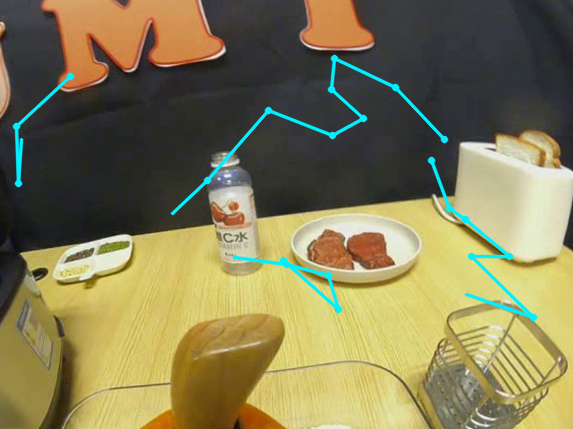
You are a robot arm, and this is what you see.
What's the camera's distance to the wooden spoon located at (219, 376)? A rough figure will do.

Its depth is about 8 centimetres.

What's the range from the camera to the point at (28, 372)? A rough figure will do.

The depth is 19 centimetres.

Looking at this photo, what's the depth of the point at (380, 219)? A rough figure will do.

Roughly 60 centimetres from the viewpoint.

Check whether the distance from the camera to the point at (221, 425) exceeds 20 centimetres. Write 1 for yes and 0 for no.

0

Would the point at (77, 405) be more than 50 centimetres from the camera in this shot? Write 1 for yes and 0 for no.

0

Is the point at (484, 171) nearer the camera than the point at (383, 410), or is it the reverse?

Pretty sure it's the point at (383, 410).

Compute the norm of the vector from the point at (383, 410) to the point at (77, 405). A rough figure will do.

Straight line: 29 centimetres.

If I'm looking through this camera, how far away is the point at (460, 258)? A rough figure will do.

48 centimetres.

